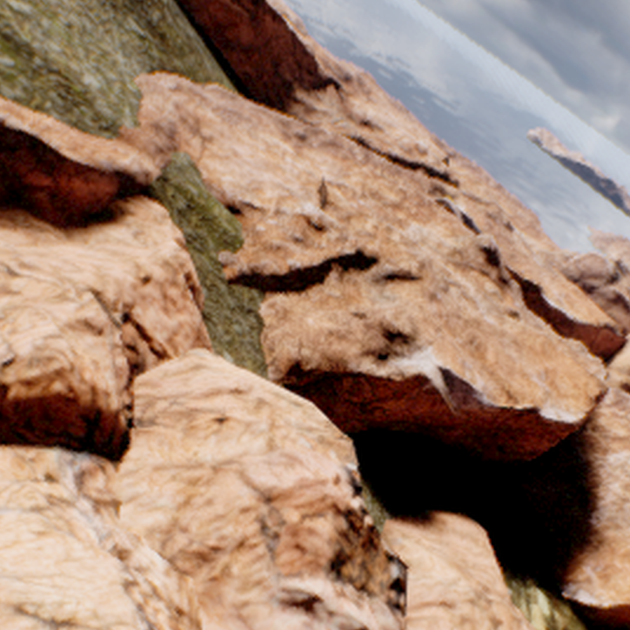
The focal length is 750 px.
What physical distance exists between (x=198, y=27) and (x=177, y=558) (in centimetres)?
6080

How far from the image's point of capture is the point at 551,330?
73.8 meters

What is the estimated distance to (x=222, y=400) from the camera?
90.7 feet

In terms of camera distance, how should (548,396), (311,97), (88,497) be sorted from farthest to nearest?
1. (311,97)
2. (548,396)
3. (88,497)

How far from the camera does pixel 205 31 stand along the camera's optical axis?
74.1 meters

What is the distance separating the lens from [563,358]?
184ft

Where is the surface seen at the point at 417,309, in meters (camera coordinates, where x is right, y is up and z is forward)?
(6.45, 0.08, 47.51)

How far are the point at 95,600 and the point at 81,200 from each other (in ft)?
76.3

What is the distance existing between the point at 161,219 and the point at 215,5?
40.6 meters

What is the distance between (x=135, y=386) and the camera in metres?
28.2

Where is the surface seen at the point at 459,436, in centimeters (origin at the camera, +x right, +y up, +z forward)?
(973, -831, 4951)

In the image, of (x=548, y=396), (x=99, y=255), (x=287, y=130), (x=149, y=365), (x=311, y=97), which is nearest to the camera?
(x=149, y=365)

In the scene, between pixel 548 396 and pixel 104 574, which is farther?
pixel 548 396

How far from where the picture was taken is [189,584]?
2193 centimetres

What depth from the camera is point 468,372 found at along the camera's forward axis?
45.2 meters

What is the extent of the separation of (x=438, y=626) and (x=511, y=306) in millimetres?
39846

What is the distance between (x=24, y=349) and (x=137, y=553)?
703 centimetres

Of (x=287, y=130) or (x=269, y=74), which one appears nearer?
(x=287, y=130)

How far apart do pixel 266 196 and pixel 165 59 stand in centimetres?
1582

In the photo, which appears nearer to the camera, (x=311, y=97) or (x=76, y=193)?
(x=76, y=193)

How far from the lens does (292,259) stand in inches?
1827

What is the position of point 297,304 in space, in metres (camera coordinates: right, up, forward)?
(-0.99, 0.34, 45.31)

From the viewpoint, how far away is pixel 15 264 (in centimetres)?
2721
